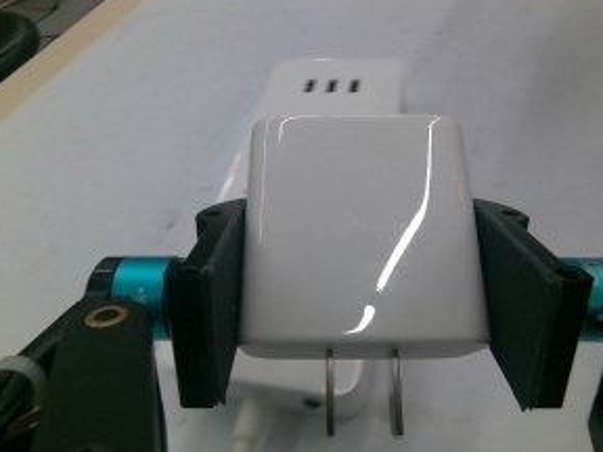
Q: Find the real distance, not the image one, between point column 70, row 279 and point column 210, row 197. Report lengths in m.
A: 0.092 meters.
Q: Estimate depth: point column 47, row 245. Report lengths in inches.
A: 11.1 inches.
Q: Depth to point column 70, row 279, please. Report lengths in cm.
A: 26.3 centimeters.
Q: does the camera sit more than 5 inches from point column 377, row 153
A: No.
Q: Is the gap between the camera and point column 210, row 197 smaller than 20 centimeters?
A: No.
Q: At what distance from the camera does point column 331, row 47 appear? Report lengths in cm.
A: 36.2 centimeters.
